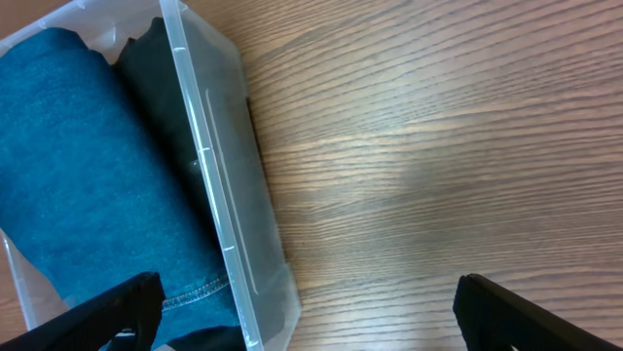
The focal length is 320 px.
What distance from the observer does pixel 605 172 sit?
0.927ft

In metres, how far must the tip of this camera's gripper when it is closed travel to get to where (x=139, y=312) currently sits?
0.046

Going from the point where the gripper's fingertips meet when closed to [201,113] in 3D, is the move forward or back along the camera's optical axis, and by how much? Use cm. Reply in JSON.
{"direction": "forward", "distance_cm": 15.4}

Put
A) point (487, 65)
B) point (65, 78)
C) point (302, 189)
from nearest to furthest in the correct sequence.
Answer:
point (65, 78) → point (487, 65) → point (302, 189)

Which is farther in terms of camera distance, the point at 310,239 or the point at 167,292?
the point at 310,239

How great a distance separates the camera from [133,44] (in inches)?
11.97

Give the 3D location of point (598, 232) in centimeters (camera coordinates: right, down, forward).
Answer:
(26.8, 5.4, 28.9)

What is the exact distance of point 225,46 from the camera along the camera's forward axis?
336 mm

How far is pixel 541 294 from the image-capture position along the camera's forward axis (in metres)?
0.308

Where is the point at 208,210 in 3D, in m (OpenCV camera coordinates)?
(-0.096, 0.034, 0.303)

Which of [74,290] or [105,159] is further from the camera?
[74,290]

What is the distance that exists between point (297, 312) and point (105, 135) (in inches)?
10.90

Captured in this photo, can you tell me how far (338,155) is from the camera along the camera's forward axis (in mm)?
355

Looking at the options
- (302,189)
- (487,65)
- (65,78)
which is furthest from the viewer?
(302,189)

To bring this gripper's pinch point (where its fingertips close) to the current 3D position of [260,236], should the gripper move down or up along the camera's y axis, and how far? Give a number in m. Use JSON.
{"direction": "down", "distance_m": 0.028}

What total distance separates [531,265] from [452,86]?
194 mm

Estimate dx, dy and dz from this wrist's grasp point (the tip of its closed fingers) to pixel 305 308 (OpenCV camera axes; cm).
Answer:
(-0.4, 13.0, 29.3)

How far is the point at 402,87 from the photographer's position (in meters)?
0.327

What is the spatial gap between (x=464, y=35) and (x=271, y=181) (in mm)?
256

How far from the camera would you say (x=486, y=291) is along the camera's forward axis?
80mm

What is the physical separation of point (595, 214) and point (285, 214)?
307 mm

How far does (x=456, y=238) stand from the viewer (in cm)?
32.7

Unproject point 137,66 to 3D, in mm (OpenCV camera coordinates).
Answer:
(-164, -103, 301)

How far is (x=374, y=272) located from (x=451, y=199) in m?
0.116

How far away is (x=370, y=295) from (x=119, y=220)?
27.0 centimetres

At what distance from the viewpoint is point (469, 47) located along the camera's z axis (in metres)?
0.304

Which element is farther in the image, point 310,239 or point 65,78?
point 310,239
